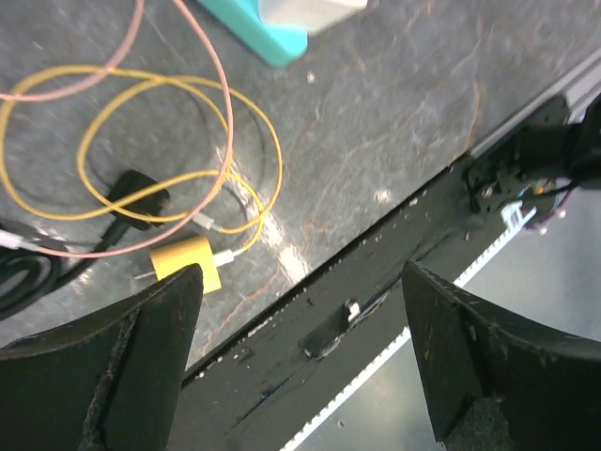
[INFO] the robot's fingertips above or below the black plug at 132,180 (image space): below
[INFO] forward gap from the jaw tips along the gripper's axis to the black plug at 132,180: 10.0 centimetres
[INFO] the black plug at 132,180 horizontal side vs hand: left
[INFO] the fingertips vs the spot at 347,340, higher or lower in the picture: higher
